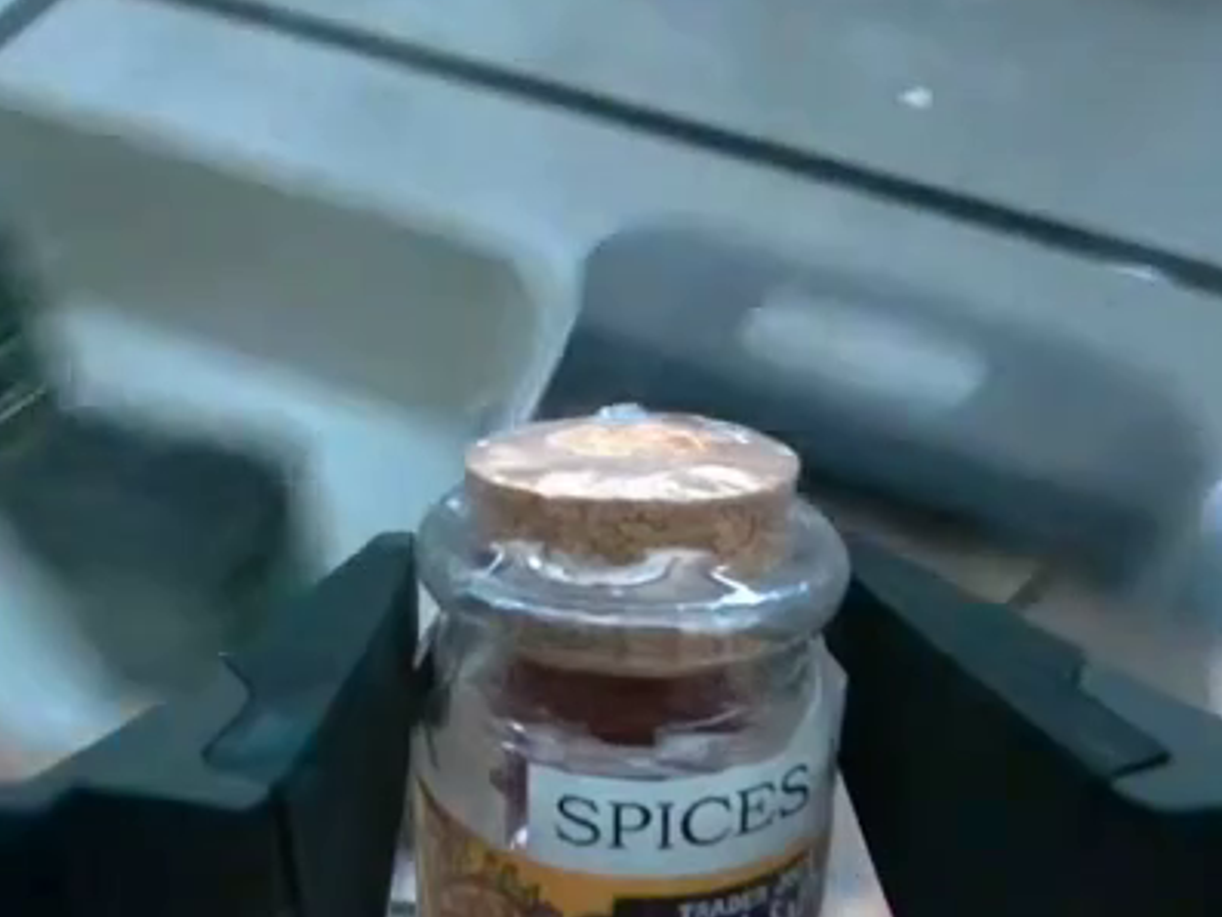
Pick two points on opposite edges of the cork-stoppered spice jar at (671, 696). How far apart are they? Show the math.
Physical size ≈ 3.6 cm
Opposite edges: (429, 689), (841, 702)
Size in pixels = √((841 − 429)² + (702 − 689)²) = 412 px
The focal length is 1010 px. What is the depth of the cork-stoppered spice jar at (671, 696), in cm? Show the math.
Distance = focal length × physical size ÷ size in pixels = 1010 × 3.6 ÷ 412 = 8.8 cm
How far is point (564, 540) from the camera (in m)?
0.085
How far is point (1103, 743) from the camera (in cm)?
6.3
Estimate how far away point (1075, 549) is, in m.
0.264
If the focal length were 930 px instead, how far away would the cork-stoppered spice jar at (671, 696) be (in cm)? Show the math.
Distance = focal length × physical size ÷ size in pixels = 930 × 3.6 ÷ 412 = 8.1 cm
